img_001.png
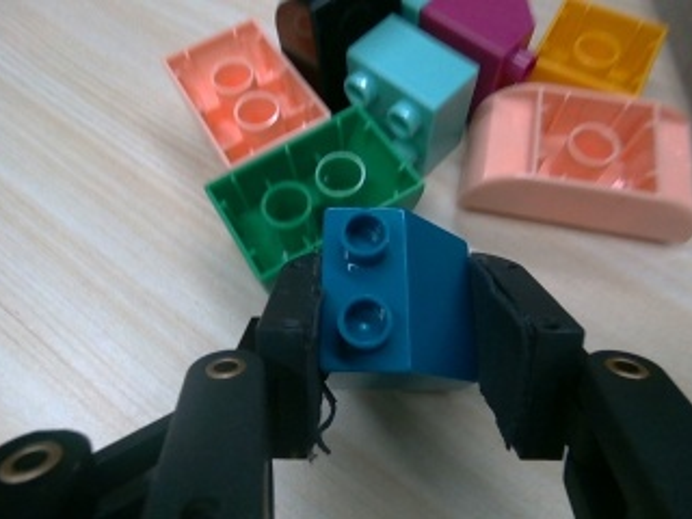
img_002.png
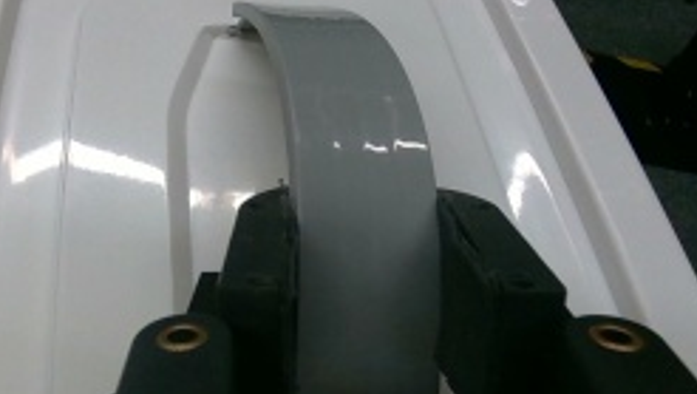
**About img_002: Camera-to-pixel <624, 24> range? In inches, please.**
62.3 inches

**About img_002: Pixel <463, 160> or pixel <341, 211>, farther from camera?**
pixel <463, 160>

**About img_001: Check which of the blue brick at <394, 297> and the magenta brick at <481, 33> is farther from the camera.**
the magenta brick

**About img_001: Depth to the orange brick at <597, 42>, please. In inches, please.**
5.5 inches

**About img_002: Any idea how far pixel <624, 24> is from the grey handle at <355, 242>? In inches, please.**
66.8 inches

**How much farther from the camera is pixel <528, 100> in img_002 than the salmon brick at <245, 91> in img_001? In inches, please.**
3.4 inches

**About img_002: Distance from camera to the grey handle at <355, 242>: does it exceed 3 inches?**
yep

